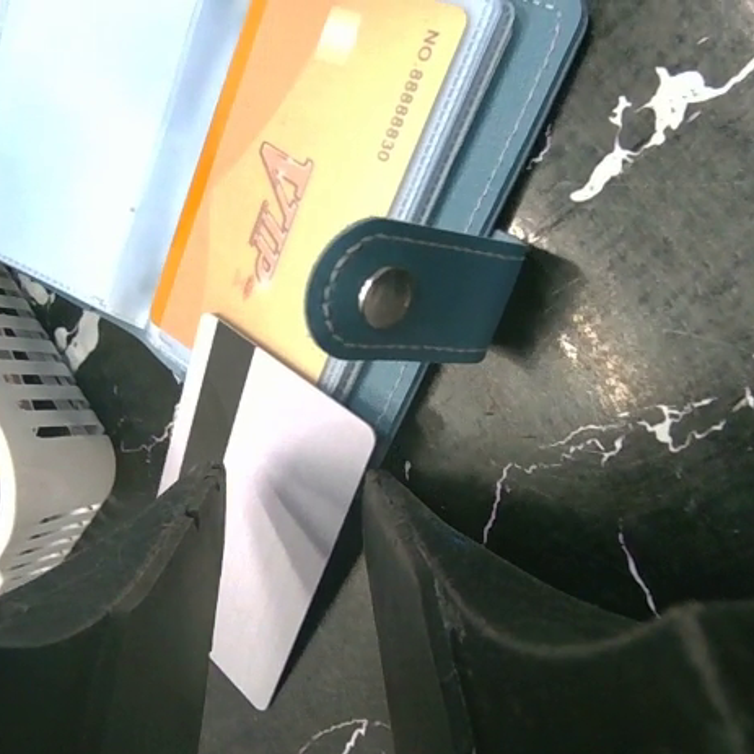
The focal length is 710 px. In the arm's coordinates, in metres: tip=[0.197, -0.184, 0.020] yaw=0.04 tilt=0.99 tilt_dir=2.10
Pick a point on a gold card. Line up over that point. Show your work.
Gold card: at (339, 64)
Going straight down, the gripper lands at: (305, 478)
Offset right in the picture: about 0.009 m
Offset up in the picture: about 0.085 m
Picture right, in the arm's axes = (cos(yaw), sin(yaw)) = (cos(0.04), sin(0.04)) = (0.999, 0.040)
Picture up, in the arm's axes = (-sin(yaw), cos(yaw)) = (-0.040, 0.999)
Move = offset right * picture right + offset up * picture up = 0.009 * (0.999, 0.040) + 0.085 * (-0.040, 0.999) = (0.006, 0.085) m
Target = tip + move = (0.197, -0.184) + (0.006, 0.085) = (0.203, -0.099) m
Distance to move = sqrt(0.006^2 + 0.085^2) = 0.085 m
Already lined up (within 0.02 m)? 0.085 >= 0.02, so no
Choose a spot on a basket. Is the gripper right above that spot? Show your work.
Basket: at (36, 419)
Going straight down, the gripper lands at: (305, 478)
Offset right in the picture: about -0.075 m
Offset up in the picture: about 0.010 m
Picture right, in the arm's axes = (cos(yaw), sin(yaw)) = (cos(0.04), sin(0.04)) = (0.999, 0.040)
Picture up, in the arm's axes = (-sin(yaw), cos(yaw)) = (-0.040, 0.999)
Move = offset right * picture right + offset up * picture up = -0.075 * (0.999, 0.040) + 0.010 * (-0.040, 0.999) = (-0.075, 0.007) m
Target = tip + move = (0.197, -0.184) + (-0.075, 0.007) = (0.122, -0.177) m
Distance to move = sqrt((-0.075)^2 + 0.007^2) = 0.075 m
Lined up (within 0.02 m)? 0.075 >= 0.02, so no
